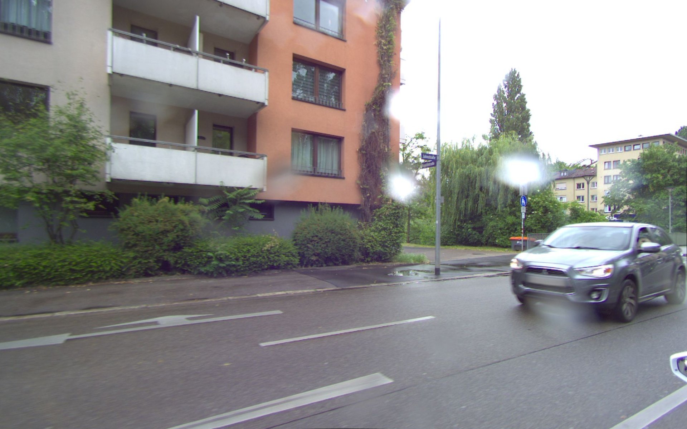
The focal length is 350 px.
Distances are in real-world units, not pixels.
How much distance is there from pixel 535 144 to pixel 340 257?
20.4m

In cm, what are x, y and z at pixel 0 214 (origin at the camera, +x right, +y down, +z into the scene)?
(-933, -8, 953)

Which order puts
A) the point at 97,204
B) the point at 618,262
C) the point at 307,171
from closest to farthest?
the point at 618,262 → the point at 97,204 → the point at 307,171

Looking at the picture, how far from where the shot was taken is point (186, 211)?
995 cm

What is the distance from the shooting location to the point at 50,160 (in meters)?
8.68

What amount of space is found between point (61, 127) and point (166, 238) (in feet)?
11.2

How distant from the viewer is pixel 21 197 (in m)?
9.38

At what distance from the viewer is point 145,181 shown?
405 inches

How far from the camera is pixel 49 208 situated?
9.64 meters

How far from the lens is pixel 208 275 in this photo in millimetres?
10015

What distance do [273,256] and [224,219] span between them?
2.00 m

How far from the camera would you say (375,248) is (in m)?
15.8

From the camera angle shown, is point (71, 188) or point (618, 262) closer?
point (618, 262)

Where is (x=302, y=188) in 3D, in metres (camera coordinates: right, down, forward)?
(-1.67, -1.04, 13.53)

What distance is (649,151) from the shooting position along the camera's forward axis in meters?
53.7

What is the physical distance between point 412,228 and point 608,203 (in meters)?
57.8

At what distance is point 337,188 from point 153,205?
23.1ft

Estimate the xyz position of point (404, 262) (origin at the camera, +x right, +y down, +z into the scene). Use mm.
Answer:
(2259, 1677, 13621)

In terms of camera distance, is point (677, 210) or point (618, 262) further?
point (677, 210)

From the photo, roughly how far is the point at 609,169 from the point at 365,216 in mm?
75988

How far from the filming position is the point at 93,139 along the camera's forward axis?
989cm

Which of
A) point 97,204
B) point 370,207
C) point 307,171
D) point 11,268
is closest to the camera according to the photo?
point 11,268

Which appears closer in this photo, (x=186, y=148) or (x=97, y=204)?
(x=97, y=204)
